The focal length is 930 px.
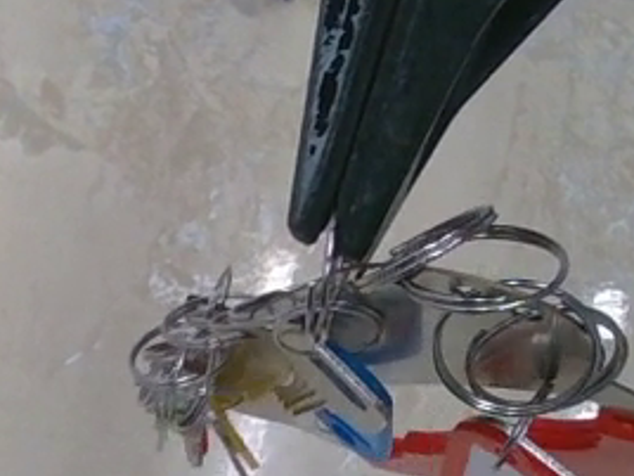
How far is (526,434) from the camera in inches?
5.89

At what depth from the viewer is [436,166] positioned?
0.493 metres

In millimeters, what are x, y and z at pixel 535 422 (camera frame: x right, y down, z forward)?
(34, 29, 147)

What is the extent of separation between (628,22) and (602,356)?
0.432m

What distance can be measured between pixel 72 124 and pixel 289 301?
39.1 cm

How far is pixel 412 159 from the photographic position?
12.7 centimetres

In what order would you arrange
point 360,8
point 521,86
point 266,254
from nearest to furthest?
1. point 360,8
2. point 266,254
3. point 521,86

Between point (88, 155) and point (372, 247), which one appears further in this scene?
point (88, 155)

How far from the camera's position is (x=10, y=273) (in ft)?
1.551

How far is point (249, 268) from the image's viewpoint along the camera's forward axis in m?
0.472

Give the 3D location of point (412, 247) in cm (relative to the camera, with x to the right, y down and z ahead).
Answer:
(1.3, 0.2, 13.4)

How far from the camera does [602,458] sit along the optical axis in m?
0.149

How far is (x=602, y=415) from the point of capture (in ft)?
0.477

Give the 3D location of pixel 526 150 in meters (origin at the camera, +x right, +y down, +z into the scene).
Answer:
(0.104, -0.043, 0.496)

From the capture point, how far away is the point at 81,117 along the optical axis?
51.0 cm

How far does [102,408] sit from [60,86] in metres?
0.191

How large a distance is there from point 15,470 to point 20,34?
0.256m

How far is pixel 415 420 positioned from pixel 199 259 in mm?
135

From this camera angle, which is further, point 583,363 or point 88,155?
point 88,155

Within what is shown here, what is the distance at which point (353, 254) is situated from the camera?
13.6cm

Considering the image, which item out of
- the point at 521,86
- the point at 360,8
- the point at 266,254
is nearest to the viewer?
the point at 360,8

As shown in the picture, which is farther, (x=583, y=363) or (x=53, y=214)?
(x=53, y=214)

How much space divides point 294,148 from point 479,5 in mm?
387
